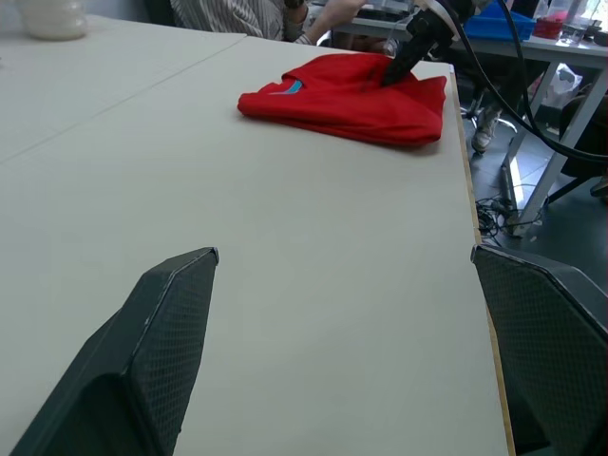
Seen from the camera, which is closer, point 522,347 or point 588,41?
point 522,347

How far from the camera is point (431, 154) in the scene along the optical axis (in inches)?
15.32

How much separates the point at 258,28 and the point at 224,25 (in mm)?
97

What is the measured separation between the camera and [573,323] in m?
0.07

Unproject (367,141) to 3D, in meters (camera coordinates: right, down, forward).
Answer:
(0.068, -0.093, 0.402)

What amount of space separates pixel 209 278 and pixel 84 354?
0.04 meters

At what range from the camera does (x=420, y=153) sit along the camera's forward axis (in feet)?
1.28

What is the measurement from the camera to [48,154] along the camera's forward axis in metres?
0.34

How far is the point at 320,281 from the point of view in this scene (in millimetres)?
227

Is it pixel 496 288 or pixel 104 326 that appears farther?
pixel 496 288

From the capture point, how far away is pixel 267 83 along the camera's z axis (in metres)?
0.55

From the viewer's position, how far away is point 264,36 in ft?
3.33

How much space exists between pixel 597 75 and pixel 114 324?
136.0cm

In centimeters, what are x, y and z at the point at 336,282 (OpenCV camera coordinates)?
(2.0, 3.4, 22.8)

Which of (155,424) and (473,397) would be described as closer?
(155,424)

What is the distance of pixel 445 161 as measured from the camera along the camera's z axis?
0.38m

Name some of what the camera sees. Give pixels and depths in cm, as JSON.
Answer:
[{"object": "t-shirt", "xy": [342, 94], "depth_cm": 48.4}]
